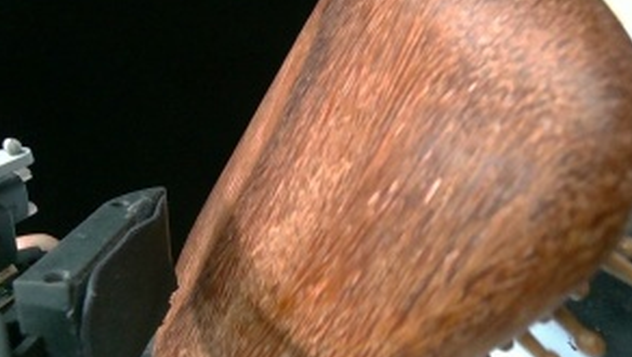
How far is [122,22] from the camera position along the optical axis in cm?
110.8

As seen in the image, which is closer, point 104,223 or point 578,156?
point 578,156

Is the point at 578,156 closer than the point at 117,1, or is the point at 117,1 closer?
the point at 578,156

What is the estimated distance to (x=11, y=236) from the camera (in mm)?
187

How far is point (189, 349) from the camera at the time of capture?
11.1cm

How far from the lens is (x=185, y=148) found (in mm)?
1301

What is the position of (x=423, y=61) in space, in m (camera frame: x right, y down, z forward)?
(0.017, -0.018, 0.074)

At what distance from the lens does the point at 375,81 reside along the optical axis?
0.08m

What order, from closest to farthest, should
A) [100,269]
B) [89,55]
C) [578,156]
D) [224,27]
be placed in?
[578,156]
[100,269]
[89,55]
[224,27]

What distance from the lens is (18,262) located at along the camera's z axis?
0.20 m

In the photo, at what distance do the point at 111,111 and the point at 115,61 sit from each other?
0.12 m

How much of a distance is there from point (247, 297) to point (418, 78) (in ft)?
0.18

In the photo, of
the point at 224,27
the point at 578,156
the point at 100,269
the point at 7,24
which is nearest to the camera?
the point at 578,156

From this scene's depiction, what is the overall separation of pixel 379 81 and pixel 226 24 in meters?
1.29

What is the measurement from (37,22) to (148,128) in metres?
0.34

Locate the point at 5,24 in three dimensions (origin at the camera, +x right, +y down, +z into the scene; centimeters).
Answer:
(-63.8, -31.6, 95.2)

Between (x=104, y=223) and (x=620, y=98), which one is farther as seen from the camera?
(x=104, y=223)

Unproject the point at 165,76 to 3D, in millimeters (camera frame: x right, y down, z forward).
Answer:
(-389, -263, 1211)

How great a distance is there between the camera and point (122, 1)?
3.589ft

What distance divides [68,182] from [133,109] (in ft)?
0.78

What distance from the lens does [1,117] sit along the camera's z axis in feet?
3.27

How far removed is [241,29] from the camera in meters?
1.31

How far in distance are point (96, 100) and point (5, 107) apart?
0.623ft
